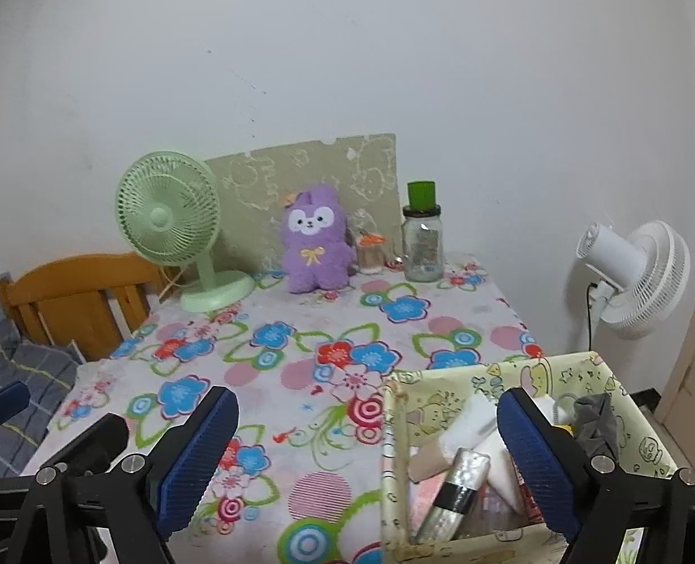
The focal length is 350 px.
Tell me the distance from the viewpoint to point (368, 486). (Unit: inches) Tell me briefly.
The estimated depth of point (368, 486) from the camera is 10.9 inches.
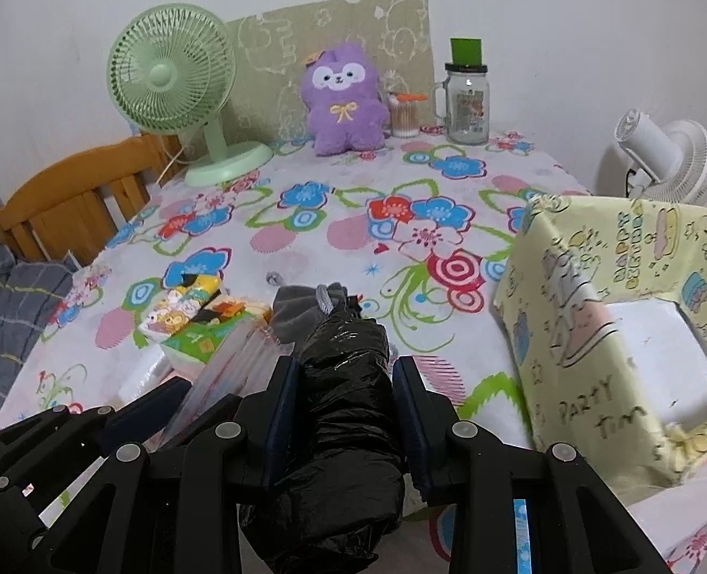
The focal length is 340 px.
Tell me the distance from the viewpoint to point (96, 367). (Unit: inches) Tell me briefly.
The estimated depth of point (96, 367) from the camera is 9.4 inches.
